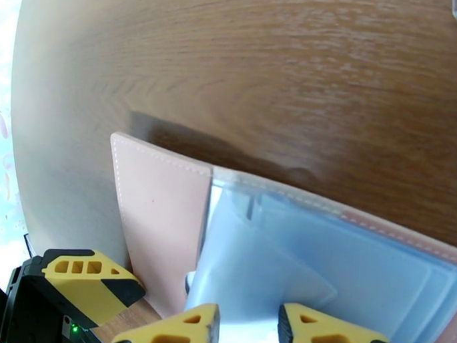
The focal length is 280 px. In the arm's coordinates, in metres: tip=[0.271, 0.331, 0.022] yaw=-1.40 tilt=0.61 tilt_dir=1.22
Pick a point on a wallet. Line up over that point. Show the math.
Wallet: pixel (265, 243)
Going straight down, the gripper lands at: (270, 302)
Gap right in the image ≈ -0.003 m
Gap up in the image ≈ 0.024 m
Image right, in the arm's axes = (cos(yaw), sin(yaw)) = (cos(-1.40), sin(-1.40)) = (0.170, -0.985)
Image up, in the arm's axes = (-sin(yaw), cos(yaw)) = (0.985, 0.170)
Move = gap right × image right + gap up × image up = -0.003 × (0.170, -0.985) + 0.024 × (0.985, 0.170) = (0.023, 0.007) m
Goal = tip + move = (0.271, 0.331) + (0.023, 0.007) = (0.294, 0.338) m
Length of the move = √(0.023² + 0.007²) = 0.024 m
Already lined up (within 0.02 m)? 0.024 ≥ 0.02, so no
